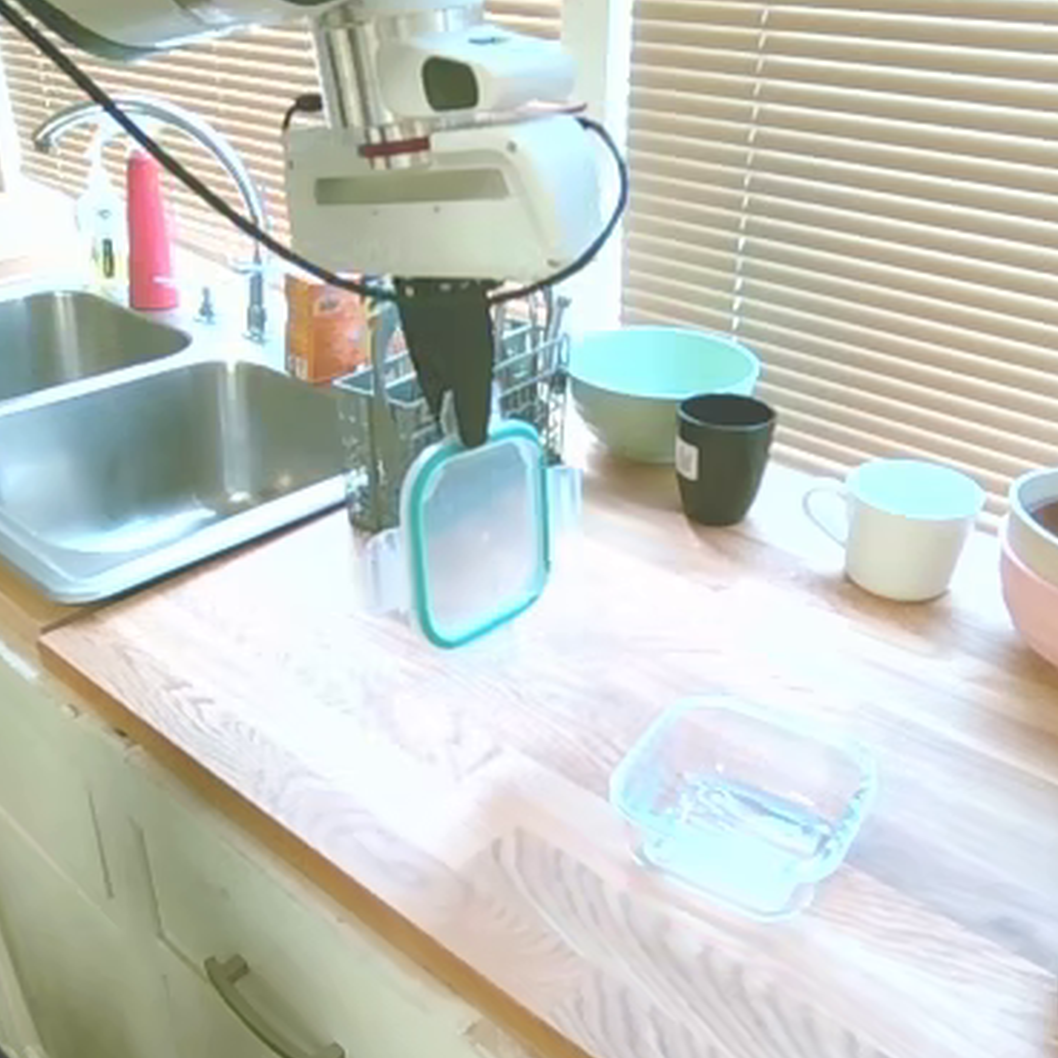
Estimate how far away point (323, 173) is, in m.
0.618
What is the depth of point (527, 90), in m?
0.511
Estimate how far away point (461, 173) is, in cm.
55.4
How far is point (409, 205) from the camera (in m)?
0.582
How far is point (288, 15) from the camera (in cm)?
47.3
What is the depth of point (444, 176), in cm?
56.2
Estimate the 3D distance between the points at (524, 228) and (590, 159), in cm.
4.5
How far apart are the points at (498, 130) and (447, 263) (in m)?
0.084
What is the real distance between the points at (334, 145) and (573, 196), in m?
0.148
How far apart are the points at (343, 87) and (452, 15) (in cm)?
6.1
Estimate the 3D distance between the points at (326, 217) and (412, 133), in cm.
9.3
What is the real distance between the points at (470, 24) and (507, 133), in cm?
6.6
